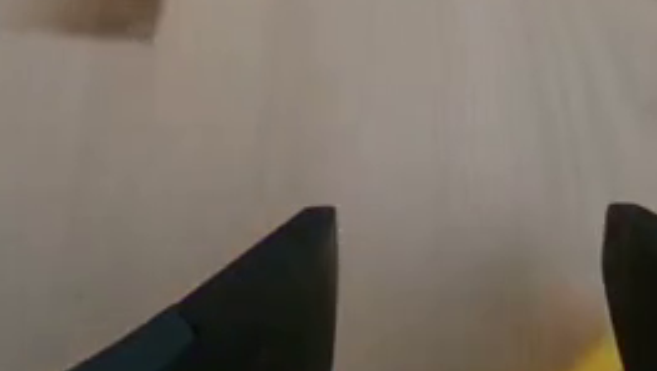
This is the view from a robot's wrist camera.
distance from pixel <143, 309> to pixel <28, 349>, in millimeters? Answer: 17 mm
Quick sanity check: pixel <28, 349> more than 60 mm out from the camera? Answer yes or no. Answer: Yes
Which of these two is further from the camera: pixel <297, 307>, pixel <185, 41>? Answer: Pixel <185, 41>
